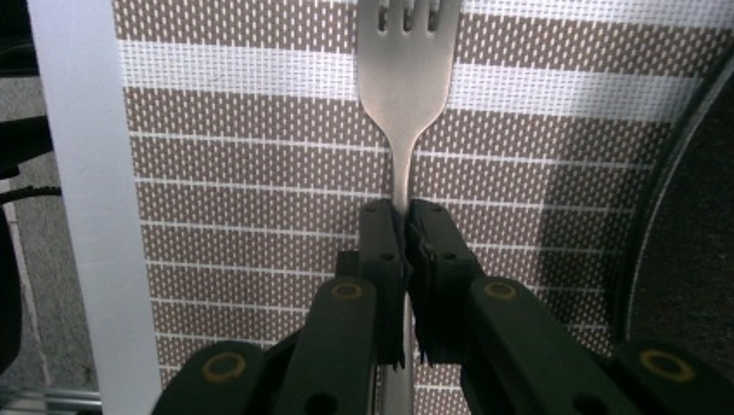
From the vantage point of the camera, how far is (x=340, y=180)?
0.106 m

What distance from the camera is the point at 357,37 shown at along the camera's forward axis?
93 millimetres

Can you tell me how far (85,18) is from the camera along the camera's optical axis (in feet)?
0.306

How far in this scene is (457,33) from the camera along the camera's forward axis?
3.65 inches

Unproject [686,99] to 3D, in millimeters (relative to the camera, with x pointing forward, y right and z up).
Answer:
(97, 83, 28)

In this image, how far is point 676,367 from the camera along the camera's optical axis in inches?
2.09

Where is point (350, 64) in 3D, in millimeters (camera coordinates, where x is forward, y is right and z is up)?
(96, -4, 36)

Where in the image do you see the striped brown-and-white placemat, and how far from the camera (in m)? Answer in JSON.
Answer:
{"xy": [262, 130], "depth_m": 0.102}

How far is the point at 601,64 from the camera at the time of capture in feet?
0.311

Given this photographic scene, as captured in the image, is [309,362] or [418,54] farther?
[418,54]

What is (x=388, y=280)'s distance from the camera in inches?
2.81

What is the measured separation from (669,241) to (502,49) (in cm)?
6.1

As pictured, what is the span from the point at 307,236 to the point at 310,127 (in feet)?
0.104

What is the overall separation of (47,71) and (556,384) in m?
0.133

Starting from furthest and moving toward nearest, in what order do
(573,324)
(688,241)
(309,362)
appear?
(573,324)
(688,241)
(309,362)

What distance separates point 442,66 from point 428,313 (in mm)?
60

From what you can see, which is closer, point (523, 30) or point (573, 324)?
point (523, 30)

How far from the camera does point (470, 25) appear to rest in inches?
3.63

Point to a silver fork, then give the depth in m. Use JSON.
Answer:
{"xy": [407, 78], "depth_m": 0.095}
